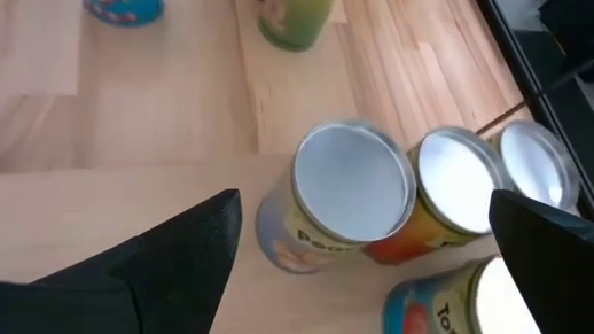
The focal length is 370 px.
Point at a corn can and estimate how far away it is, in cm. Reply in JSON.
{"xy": [458, 164], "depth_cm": 22.6}
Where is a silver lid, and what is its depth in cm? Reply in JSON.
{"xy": [353, 171], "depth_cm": 19.6}
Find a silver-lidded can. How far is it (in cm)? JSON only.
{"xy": [337, 203], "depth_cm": 18.4}
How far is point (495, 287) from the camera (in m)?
0.20
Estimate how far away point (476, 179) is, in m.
0.23
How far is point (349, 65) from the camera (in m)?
0.42
